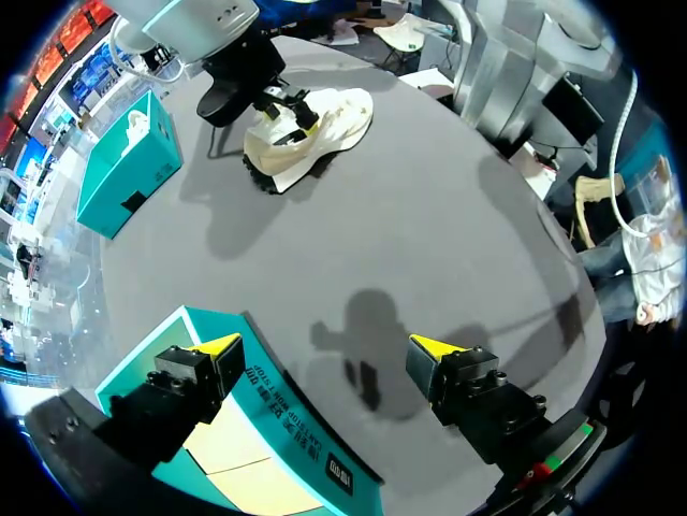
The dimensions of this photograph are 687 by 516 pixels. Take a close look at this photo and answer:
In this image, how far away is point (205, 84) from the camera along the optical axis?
55.7cm

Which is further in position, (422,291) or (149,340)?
(422,291)

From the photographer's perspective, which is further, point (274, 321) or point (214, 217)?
point (214, 217)

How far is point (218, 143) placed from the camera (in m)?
0.433

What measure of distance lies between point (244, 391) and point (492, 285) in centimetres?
37.7

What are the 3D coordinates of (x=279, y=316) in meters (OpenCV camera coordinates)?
(-0.081, 0.088, 0.317)

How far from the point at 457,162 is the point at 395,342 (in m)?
0.352

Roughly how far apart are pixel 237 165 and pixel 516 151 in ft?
3.383

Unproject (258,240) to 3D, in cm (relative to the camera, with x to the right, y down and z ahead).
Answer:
(-12.5, -2.6, 35.4)

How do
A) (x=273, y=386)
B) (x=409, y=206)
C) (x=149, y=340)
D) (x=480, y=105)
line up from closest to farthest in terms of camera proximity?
1. (x=149, y=340)
2. (x=273, y=386)
3. (x=409, y=206)
4. (x=480, y=105)

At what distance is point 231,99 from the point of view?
18.2 centimetres

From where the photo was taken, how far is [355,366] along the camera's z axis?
0.291 metres

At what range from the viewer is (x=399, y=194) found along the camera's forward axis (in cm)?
36.1

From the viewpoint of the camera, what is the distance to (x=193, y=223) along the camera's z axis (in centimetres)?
37.6

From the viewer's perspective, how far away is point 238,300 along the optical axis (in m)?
0.328

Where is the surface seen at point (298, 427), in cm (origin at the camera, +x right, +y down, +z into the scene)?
(-4.3, 20.4, 21.3)

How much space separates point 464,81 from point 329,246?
841 millimetres

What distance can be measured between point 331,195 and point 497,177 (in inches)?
13.67

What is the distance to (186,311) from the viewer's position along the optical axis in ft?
0.608

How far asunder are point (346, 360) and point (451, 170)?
0.378m

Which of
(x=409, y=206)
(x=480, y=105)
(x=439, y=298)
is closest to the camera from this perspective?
(x=439, y=298)

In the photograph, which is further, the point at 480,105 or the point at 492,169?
the point at 480,105

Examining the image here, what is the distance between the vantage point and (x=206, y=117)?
0.616 ft
